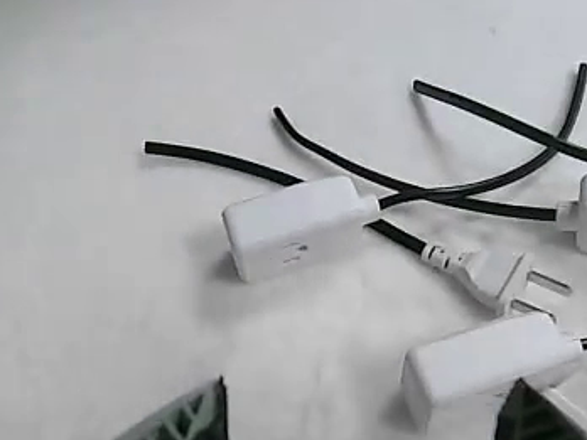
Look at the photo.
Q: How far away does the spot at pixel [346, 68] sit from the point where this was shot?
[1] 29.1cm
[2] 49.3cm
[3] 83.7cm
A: 1
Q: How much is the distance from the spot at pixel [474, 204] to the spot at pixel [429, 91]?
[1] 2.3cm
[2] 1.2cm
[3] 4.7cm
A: 3
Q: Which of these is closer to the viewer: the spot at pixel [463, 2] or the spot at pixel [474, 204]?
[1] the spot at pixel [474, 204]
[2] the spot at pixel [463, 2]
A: 1
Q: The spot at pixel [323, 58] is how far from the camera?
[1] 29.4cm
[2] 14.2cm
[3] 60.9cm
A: 1
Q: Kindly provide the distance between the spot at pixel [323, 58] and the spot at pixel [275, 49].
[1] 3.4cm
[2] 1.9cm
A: 2
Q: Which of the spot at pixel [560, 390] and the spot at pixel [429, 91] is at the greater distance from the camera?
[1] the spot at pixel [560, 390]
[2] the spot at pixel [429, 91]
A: 2
